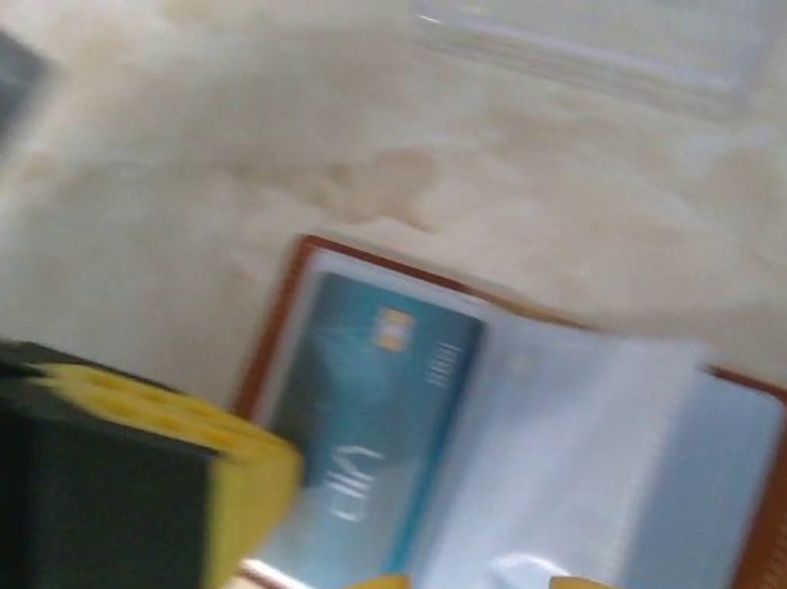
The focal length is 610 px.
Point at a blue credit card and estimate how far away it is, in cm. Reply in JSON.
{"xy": [376, 377], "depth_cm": 16.9}
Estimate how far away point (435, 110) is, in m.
0.192
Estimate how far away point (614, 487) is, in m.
0.151
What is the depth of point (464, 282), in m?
0.180
